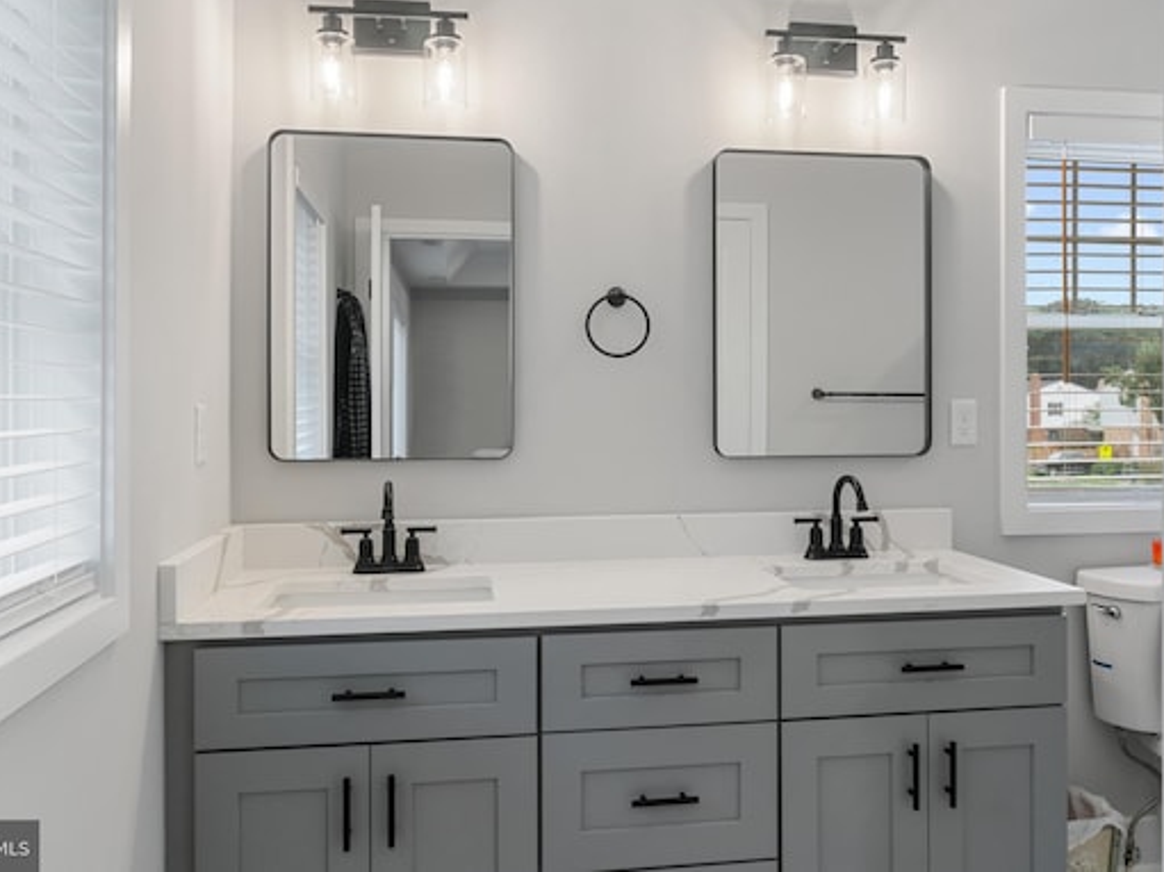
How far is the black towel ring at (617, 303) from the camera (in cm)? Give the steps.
Opposite edges: (617, 286), (617, 360)
Physical size ≈ 18.9 cm
Size in pixels = 360 - 286 = 74 px
Focal length ≈ 930 px
Depth = focal length * physical size / size in pixels = 930 * 18.9 / 74 = 237.5 cm
